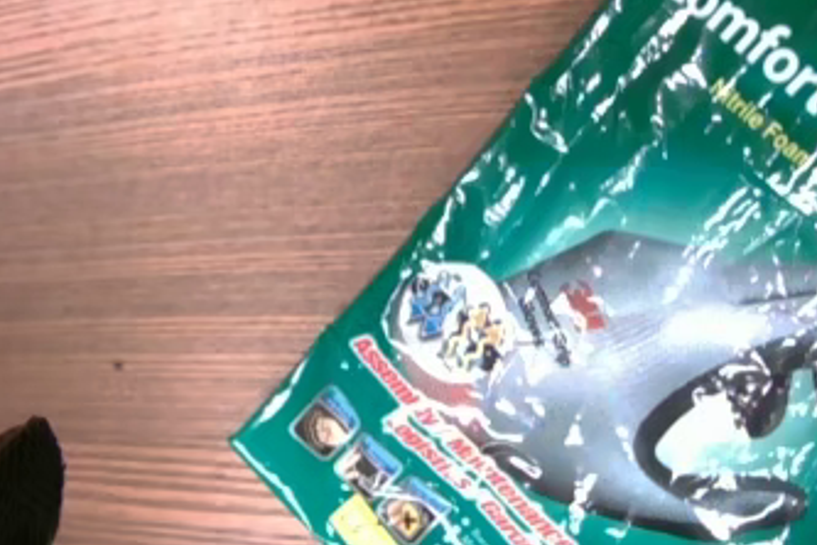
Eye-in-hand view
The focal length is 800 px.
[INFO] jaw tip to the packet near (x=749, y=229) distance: 11.6 centimetres
